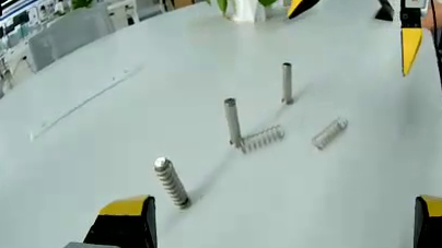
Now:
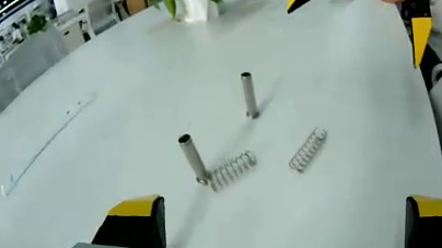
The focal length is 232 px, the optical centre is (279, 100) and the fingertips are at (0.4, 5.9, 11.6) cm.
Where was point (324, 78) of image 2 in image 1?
[356, 82]
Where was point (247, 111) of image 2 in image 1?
[283, 98]
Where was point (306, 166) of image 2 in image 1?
[326, 145]
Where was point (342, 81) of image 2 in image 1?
[371, 86]
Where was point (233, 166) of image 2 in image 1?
[264, 135]
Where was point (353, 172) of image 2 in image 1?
[366, 157]
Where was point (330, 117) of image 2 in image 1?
[354, 112]
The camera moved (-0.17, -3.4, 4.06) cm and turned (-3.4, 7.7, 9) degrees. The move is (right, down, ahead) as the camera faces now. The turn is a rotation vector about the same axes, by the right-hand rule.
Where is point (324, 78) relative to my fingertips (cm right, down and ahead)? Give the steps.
In image 1: (356, 82)
Lens distortion: small
Without the rotation = (356, 82) rotated by (3.4, -7.7, -9) degrees = (319, 60)
Parallax in y = 60 - 78 = -18 px
Pixels from centre = 60 - 100 = -40 px
Depth = (focal length * move down - pixels from centre * move ahead) / parallax = (232 * (-3.4) - (-40) * 4.06) / (-18) = (-788.8 - (-162.4)) / (-18) = -626.4 / (-18) = 34.8 cm
Right of the camera = (x - centre x) * depth / focal length = (324 - 279) * 34.8 / 232 = 6.7 cm
Down from the camera = (y - centre y) * depth / focal length = (78 - 100) * 34.8 / 232 = -3.3 cm
Offset = (right, down, depth) - fingertips = (6.7, -3.3, 34.8) - (0.4, 5.9, 11.6) = (6.3, -9.2, 23.2) cm
If I closed now, would that point be between the fingertips? no
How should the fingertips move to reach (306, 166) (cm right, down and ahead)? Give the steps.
In image 1: (326, 145)
Lens distortion: small
Without the rotation = (326, 145) rotated by (3.4, -7.7, -9) degrees = (299, 125)
Parallax in y = 125 - 166 = -41 px
Pixels from centre = 125 - 100 = 25 px
Depth = (focal length * move down - pixels from centre * move ahead) / parallax = (232 * (-3.4) - 25 * 4.06) / (-41) = (-788.8 - 101.5) / (-41) = -890.3 / (-41) = 21.7 cm
Right of the camera ≈ 2.6 cm
Down from the camera ≈ 6.4 cm
Offset = (right, down, depth) - fingertips = (2.6, 6.4, 21.7) - (0.4, 5.9, 11.6) = (2.2, 0.5, 10.1) cm
If I closed now, would that point be between the fingertips? no
